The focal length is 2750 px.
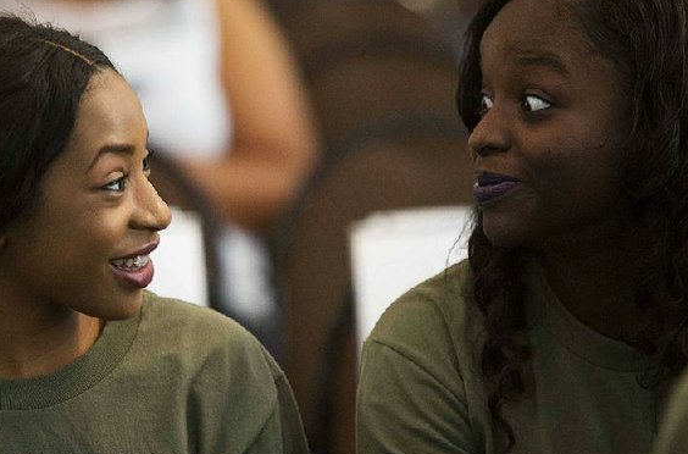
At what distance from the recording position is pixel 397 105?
6341 millimetres

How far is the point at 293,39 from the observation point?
6115 millimetres

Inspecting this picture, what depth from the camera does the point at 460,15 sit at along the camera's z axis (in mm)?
6397

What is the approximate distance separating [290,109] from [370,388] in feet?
9.60

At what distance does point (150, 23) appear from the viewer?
5.90 metres

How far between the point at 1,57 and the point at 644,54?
70cm

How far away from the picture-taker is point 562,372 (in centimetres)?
315

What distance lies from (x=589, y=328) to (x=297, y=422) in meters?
0.41

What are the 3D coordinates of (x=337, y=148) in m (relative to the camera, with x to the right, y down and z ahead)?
(-0.02, -0.18, 6.23)

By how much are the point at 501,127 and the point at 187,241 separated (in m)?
2.85

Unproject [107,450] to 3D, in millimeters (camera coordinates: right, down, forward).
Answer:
(-262, 248, 3048)

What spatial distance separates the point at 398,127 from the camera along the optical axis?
6.33 m

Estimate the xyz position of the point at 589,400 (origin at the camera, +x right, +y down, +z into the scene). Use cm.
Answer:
(28, 20, 311)

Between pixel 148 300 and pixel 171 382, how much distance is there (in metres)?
0.18

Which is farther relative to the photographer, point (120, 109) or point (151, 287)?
point (151, 287)

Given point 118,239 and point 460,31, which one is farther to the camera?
point 460,31

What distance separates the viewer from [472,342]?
10.6 feet

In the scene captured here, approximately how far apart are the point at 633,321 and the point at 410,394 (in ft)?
0.89

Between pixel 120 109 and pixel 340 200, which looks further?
pixel 340 200

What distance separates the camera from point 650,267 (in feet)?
10.1

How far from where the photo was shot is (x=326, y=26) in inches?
243
